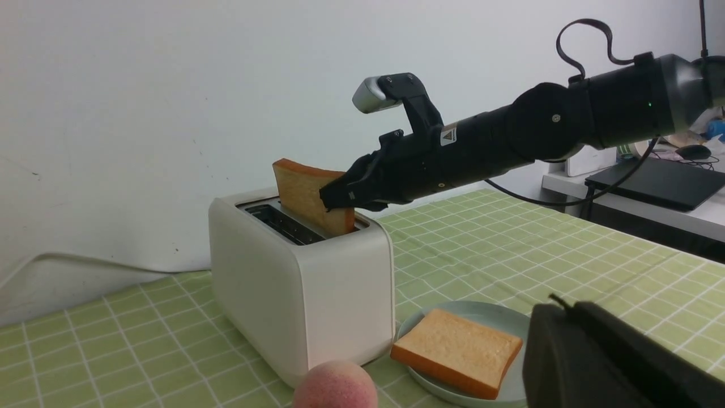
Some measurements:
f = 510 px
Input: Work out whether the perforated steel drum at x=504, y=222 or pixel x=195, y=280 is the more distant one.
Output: This photo doesn't show any perforated steel drum.
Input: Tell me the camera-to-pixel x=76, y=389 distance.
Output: Somewhere near 539 millimeters.
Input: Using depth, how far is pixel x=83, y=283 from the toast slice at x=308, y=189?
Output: Roughly 422 millimeters in a straight line.
